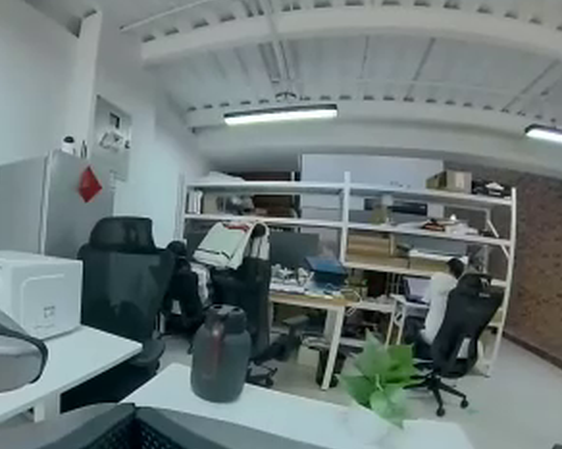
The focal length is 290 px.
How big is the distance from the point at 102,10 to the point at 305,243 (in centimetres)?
276.4

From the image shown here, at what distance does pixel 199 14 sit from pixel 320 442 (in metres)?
2.705

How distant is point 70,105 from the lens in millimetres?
1693

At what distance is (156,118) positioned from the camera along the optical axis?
9.962 feet

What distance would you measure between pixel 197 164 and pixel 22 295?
12.597 ft

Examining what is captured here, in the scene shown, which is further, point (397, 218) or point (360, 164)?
point (360, 164)

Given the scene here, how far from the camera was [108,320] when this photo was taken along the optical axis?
1.113 metres

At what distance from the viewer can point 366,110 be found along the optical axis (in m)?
3.659

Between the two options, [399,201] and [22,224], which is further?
[399,201]

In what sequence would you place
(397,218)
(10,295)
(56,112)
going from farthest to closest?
1. (397,218)
2. (56,112)
3. (10,295)

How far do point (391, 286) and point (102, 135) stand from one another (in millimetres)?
3532

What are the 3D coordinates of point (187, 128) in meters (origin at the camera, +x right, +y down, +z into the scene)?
(-1.186, -1.352, 3.846)

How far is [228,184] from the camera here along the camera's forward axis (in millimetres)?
3604

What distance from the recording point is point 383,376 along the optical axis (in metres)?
0.523

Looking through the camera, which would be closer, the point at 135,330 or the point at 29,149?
the point at 135,330

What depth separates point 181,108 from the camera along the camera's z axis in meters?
3.669

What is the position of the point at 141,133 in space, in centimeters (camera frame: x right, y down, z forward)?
(-117.2, -85.2, 237.5)

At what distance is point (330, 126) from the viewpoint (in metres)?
4.062

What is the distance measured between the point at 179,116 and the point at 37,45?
2.276 metres

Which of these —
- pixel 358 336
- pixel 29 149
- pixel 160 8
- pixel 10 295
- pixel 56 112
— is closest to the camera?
pixel 10 295

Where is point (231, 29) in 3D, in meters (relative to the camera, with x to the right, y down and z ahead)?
(-0.264, -1.558, 2.195)

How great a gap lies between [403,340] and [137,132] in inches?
121.42

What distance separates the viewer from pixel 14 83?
120.9 cm
